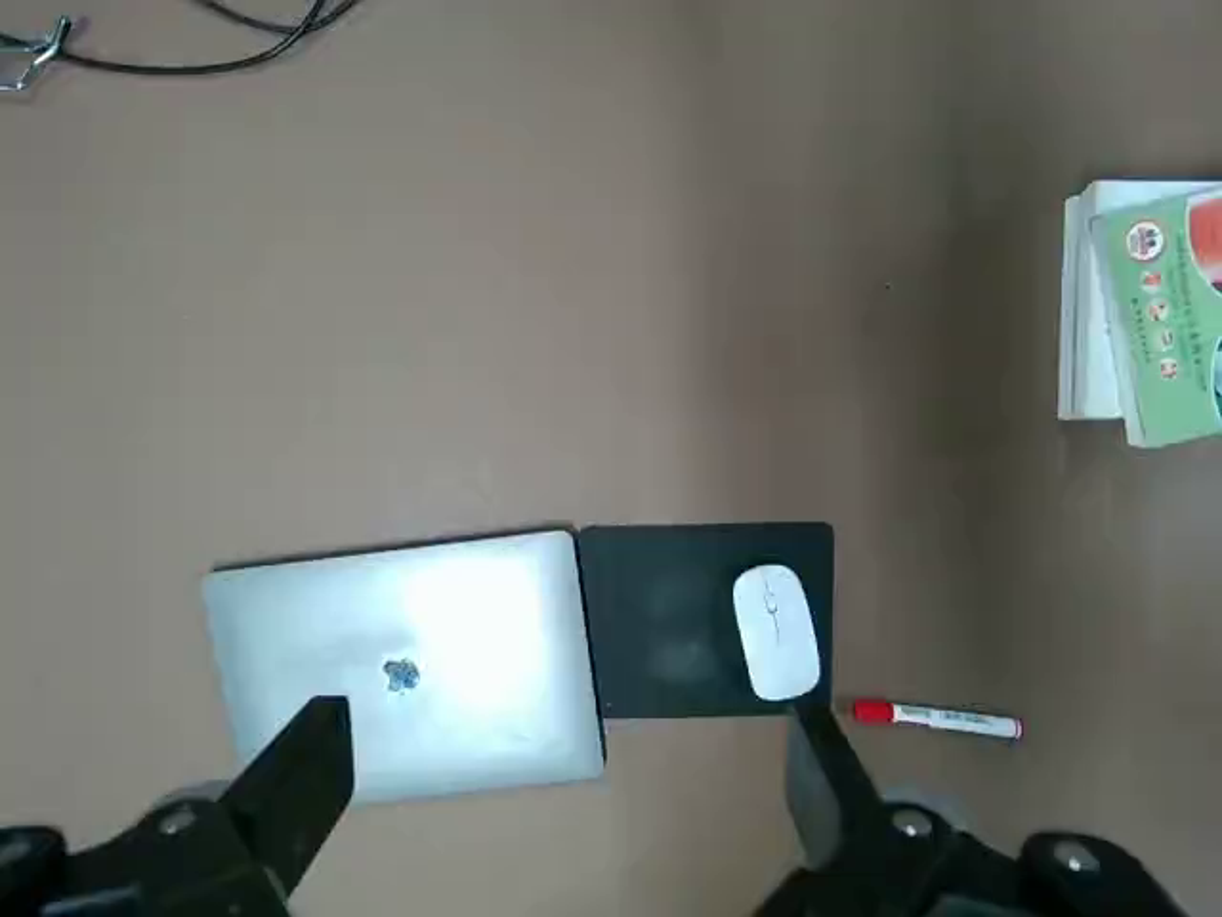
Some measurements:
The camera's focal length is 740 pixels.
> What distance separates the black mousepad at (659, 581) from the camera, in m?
0.604 metres.
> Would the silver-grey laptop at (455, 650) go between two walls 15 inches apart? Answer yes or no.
Yes.
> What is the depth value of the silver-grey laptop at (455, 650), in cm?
60.2 centimetres.
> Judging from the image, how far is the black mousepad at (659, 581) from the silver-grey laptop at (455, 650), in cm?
17.5 centimetres.
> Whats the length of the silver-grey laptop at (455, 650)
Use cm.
30.5 centimetres.
